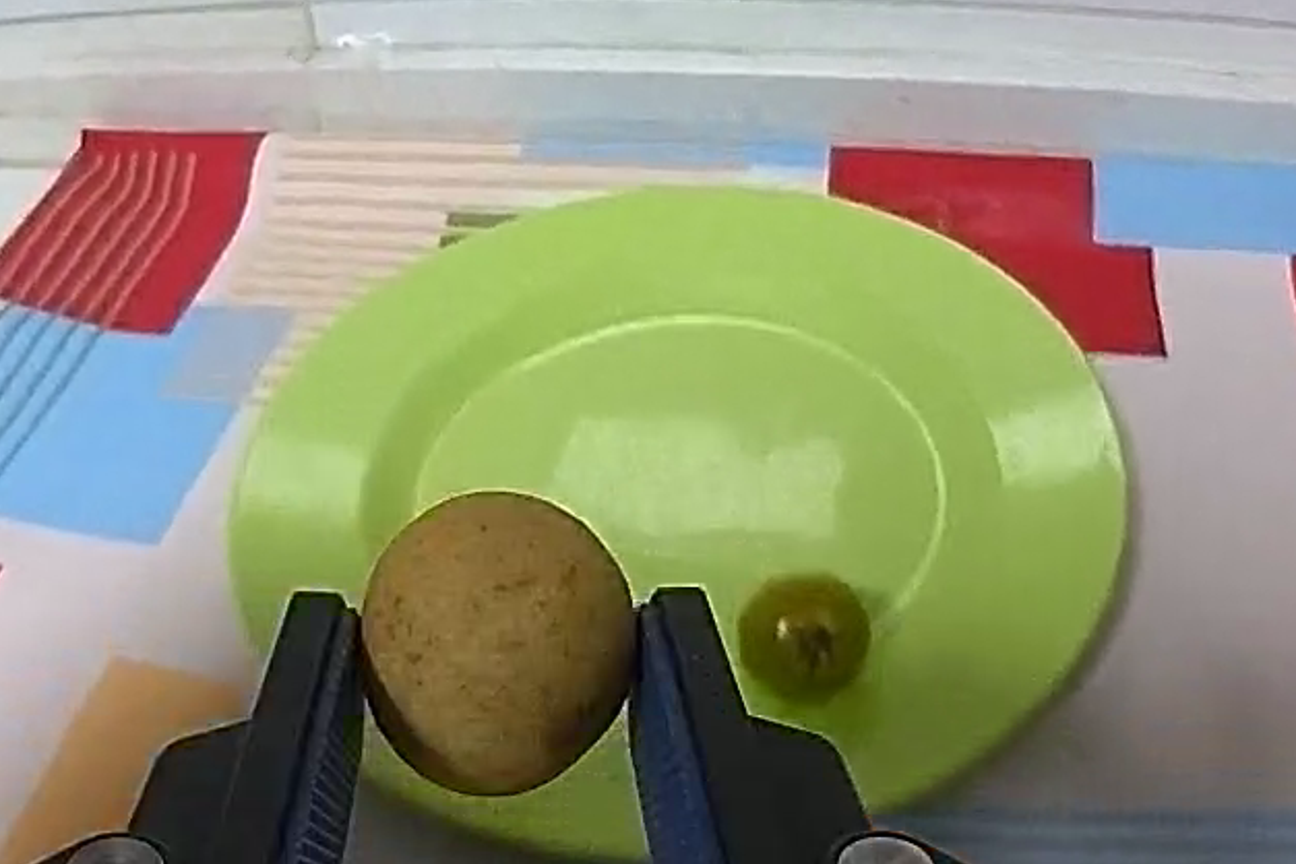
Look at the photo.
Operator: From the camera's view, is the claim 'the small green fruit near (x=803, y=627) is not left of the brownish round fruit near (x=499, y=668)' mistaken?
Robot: no
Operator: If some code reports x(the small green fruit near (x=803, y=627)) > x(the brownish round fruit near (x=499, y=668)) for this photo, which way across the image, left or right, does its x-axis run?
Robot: right
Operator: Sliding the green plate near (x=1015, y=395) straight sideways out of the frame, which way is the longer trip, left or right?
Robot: left
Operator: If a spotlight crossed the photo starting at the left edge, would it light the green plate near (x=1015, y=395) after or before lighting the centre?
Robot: after
